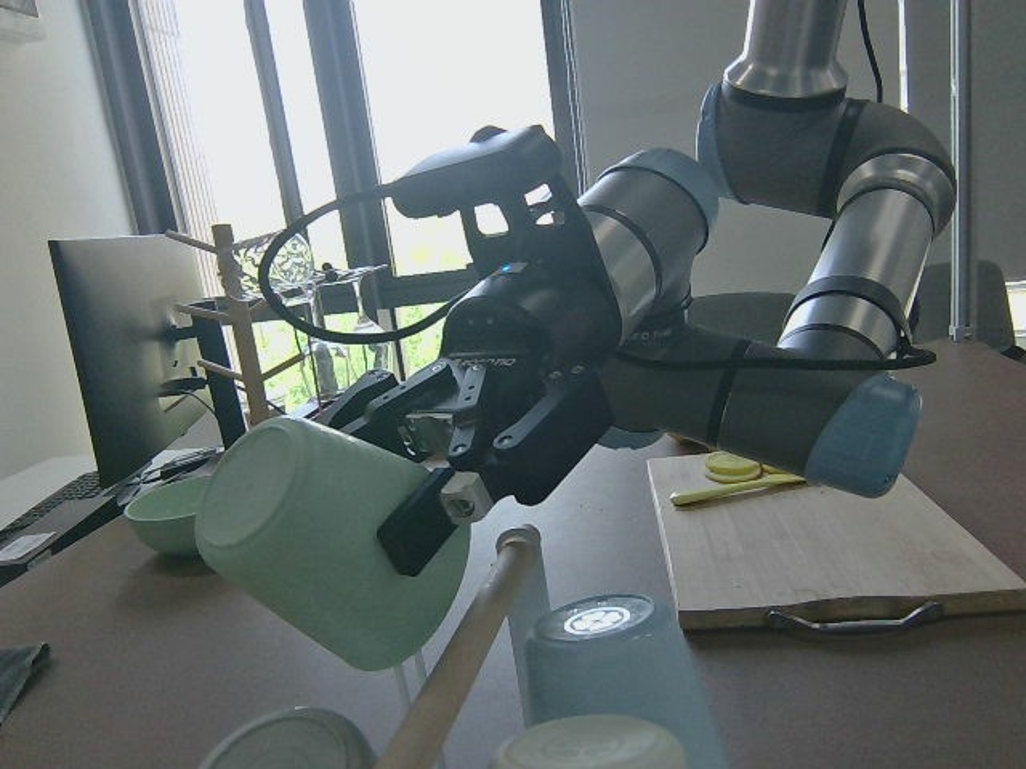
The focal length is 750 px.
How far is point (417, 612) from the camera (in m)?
0.272
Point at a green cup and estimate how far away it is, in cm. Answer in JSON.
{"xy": [300, 495], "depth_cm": 23.8}
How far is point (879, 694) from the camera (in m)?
0.445
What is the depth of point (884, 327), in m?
0.433
